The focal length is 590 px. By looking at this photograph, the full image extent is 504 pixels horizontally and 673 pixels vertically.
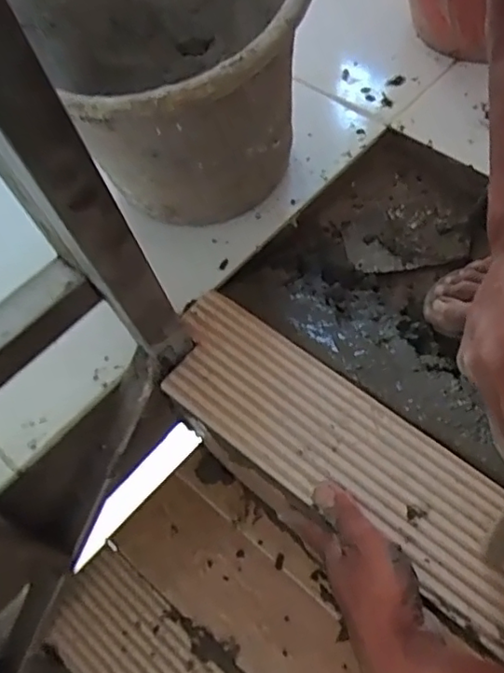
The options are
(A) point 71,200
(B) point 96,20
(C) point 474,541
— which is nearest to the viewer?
(A) point 71,200

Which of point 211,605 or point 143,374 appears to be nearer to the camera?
point 143,374

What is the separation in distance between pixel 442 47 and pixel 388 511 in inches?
23.26

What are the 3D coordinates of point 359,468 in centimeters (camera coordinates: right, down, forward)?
(8.7, 10.3, 45.9)

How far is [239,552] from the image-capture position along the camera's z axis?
2.137 ft

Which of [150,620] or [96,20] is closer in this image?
[96,20]

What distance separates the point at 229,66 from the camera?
42.3cm

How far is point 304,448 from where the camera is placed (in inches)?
18.73

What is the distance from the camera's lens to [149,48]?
1.992 ft

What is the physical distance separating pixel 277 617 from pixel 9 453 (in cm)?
30.6

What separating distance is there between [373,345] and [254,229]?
0.574 ft

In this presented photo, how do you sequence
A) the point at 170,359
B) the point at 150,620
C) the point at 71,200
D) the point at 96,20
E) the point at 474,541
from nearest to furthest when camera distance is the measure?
the point at 71,200 → the point at 474,541 → the point at 170,359 → the point at 96,20 → the point at 150,620

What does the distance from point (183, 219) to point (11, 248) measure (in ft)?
0.960

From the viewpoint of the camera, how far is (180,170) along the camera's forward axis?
513mm

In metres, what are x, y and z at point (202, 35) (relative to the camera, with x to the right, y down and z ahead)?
(-0.047, -0.311, 0.614)

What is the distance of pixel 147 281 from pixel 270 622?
386 mm

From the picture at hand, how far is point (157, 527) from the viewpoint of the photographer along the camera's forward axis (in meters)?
0.675

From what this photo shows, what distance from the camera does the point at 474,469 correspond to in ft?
1.445

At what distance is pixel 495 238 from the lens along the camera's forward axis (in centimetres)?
30.7

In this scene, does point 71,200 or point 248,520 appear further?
point 248,520

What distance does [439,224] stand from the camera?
2.009 feet

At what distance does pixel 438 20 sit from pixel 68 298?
55.5 cm

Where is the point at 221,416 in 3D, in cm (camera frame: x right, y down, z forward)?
(-2.2, 6.5, 50.1)
